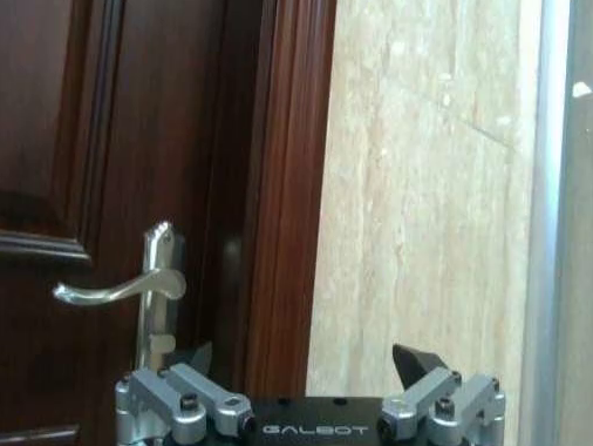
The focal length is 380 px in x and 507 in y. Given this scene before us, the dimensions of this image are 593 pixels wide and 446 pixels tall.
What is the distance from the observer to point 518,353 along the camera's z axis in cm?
61.6

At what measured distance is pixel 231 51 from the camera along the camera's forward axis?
0.417m

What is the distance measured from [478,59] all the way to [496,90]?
0.054 metres

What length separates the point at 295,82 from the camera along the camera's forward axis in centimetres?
37.2

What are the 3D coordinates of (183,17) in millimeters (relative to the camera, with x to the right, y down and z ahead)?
(-126, -170, 415)

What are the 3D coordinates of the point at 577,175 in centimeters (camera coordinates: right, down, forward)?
(45.6, -5.8, 63.7)

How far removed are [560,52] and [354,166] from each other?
1.531 feet

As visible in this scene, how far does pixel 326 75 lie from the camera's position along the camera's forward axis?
384 mm

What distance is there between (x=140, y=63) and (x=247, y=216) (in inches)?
6.60

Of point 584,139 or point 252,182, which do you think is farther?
point 584,139

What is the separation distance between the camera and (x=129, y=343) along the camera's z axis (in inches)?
14.74

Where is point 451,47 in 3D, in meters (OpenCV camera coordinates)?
(0.212, -0.181, 0.534)

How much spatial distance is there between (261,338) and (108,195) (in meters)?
0.185

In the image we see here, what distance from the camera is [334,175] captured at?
0.413 metres

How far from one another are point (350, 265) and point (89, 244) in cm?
26.8

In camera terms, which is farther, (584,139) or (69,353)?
(584,139)

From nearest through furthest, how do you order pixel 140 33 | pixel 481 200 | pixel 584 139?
pixel 140 33 < pixel 481 200 < pixel 584 139

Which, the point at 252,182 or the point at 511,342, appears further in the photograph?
the point at 511,342

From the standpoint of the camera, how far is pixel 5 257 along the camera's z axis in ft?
1.050

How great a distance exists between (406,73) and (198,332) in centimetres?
34.1

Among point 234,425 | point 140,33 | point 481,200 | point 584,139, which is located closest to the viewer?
point 234,425

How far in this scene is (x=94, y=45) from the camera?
36.5 cm

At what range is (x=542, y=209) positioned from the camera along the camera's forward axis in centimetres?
64.0
